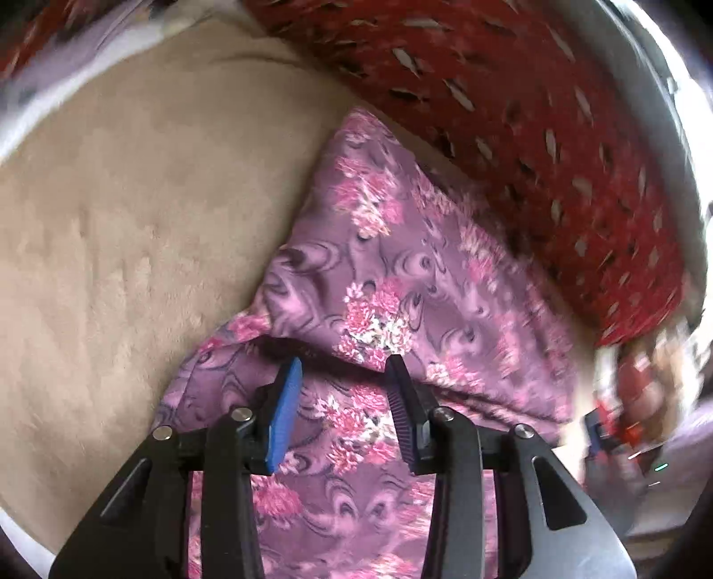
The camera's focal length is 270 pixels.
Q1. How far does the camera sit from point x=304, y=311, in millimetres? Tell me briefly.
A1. In this image, the depth of point x=304, y=311 is roughly 132 mm.

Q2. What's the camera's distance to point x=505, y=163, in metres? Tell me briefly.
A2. The depth of point x=505, y=163 is 0.265 m.

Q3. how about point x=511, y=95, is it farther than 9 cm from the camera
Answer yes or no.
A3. Yes.

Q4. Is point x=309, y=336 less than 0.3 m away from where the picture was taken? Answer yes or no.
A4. Yes.

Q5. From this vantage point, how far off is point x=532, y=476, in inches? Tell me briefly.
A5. Point x=532, y=476 sits 1.9 in from the camera.

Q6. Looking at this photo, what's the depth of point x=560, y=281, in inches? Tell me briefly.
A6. The estimated depth of point x=560, y=281 from the camera is 13.5 in.

